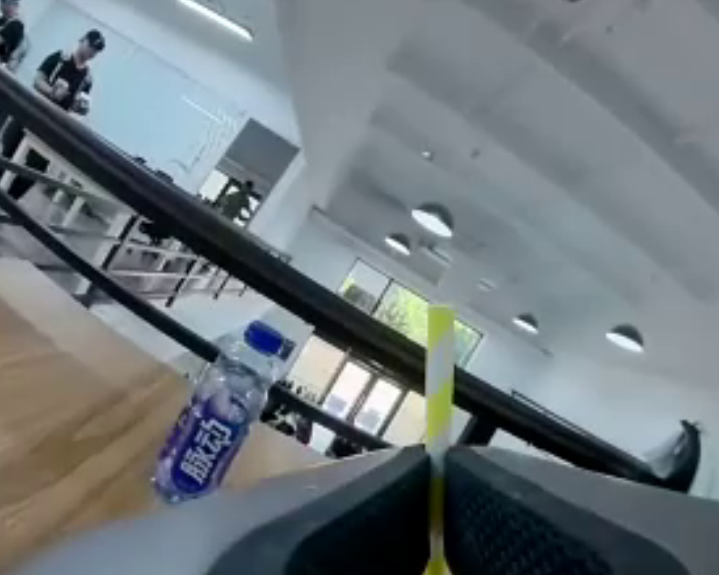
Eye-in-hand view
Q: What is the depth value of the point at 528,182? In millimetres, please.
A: It's roughly 4603 millimetres from the lens.
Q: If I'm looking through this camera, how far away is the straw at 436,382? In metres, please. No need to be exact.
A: Looks like 0.10 metres.
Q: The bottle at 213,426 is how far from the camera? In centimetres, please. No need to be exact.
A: About 38 centimetres from the camera.
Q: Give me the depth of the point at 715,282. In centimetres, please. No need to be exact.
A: It's about 398 centimetres away.
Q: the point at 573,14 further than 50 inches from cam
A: yep
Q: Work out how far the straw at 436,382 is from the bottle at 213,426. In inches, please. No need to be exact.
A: Straight line: 14 inches.
